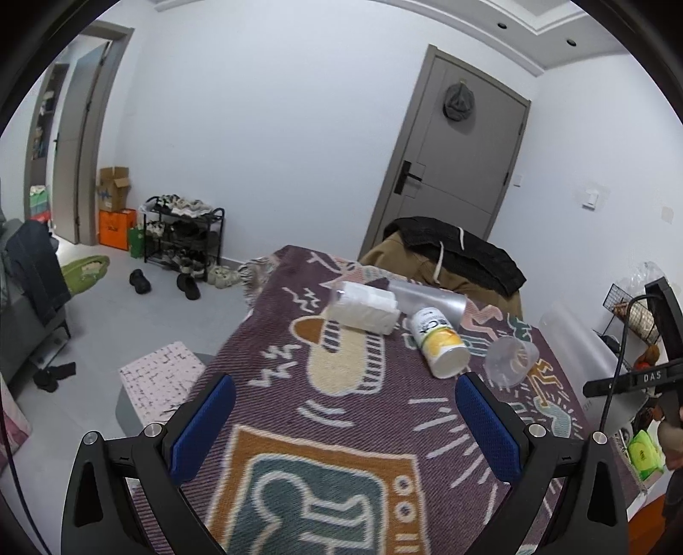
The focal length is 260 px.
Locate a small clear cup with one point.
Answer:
(510, 361)

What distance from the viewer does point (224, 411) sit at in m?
0.094

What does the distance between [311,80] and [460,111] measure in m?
0.985

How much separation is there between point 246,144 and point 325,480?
1858 millimetres

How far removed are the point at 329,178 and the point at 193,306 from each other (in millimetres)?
1193

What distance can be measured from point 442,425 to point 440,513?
0.400 feet

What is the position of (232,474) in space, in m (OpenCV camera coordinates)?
(-0.092, 0.147, 0.167)

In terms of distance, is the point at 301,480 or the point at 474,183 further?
the point at 474,183

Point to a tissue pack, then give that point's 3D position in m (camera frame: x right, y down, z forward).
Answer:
(365, 312), at (0.033, 0.024, 0.390)

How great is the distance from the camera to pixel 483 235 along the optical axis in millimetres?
1746

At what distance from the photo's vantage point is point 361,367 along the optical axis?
342 millimetres

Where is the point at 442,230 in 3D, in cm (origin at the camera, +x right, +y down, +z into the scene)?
(32.3, -21.6, 80.1)

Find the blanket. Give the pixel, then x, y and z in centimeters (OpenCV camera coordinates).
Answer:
(325, 427), at (-1.9, 13.2, 24.2)

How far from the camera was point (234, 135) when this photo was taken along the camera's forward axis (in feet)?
4.701

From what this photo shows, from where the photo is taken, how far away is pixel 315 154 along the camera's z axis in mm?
1522

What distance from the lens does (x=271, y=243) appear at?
181.8 cm

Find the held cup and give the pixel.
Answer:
(576, 342)

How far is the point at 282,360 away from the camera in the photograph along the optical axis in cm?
30.8

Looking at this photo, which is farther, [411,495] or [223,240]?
[223,240]

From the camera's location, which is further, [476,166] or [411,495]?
[476,166]

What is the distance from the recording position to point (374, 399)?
0.296 m
